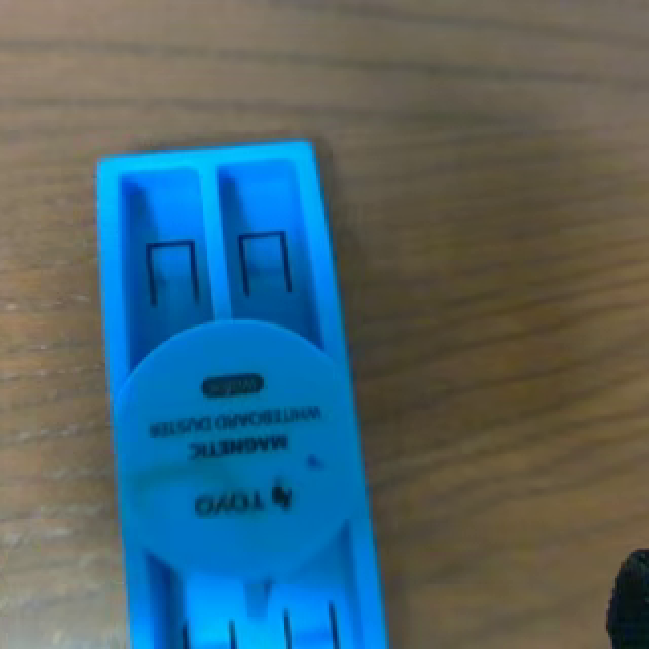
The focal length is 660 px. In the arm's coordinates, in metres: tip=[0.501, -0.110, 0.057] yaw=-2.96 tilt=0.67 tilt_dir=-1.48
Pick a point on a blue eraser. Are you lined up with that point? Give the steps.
Blue eraser: pixel (240, 439)
Going straight down, the gripper lands at: (281, 581)
Offset right in the picture ~ -0.008 m
Offset up in the picture ~ 0.028 m
Picture right, in the arm's axes = (cos(yaw), sin(yaw)) = (cos(-2.96), sin(-2.96)) = (-0.984, -0.181)
Picture up, in the arm's axes = (-sin(yaw), cos(yaw)) = (0.181, -0.984)
Move = offset right * picture right + offset up * picture up = -0.008 * (-0.984, -0.181) + 0.028 * (0.181, -0.984) = (0.013, -0.026) m
New position = tip + move = (0.501, -0.110) + (0.013, -0.026) = (0.514, -0.136) m
Length of the move = sqrt(0.013**2 + (-0.026)**2) = 0.029 m
Lined up (within 0.02 m)? 0.029 >= 0.02, so no
